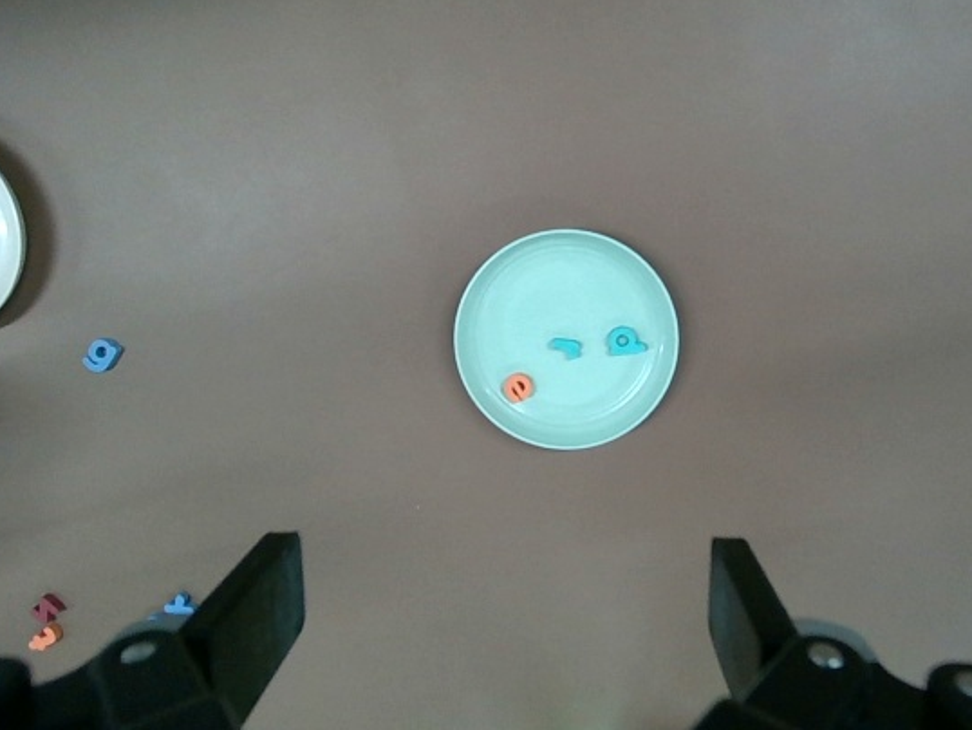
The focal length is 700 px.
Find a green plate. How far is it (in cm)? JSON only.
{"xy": [555, 290], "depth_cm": 63.3}
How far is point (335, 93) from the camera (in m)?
0.617
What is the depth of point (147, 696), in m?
0.096
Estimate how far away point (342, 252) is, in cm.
63.8
